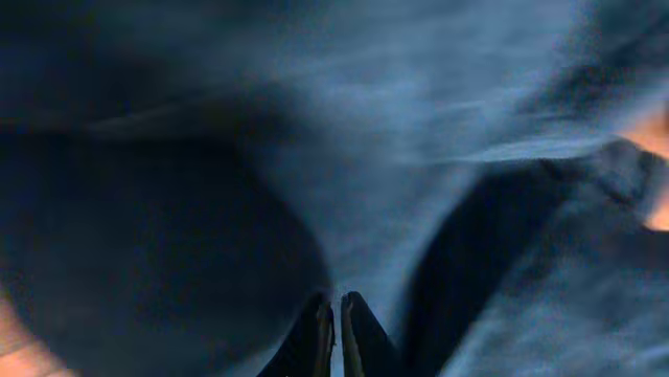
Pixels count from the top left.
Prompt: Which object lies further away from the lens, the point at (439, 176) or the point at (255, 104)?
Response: the point at (439, 176)

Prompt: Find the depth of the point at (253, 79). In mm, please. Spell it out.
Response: one hundred twenty-five millimetres

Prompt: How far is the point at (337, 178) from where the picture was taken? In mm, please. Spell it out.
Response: one hundred thirty-eight millimetres

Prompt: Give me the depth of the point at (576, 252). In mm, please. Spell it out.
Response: one hundred twenty-seven millimetres

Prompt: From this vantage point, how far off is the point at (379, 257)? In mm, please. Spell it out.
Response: one hundred thirty-six millimetres

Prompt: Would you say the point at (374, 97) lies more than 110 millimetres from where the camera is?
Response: yes

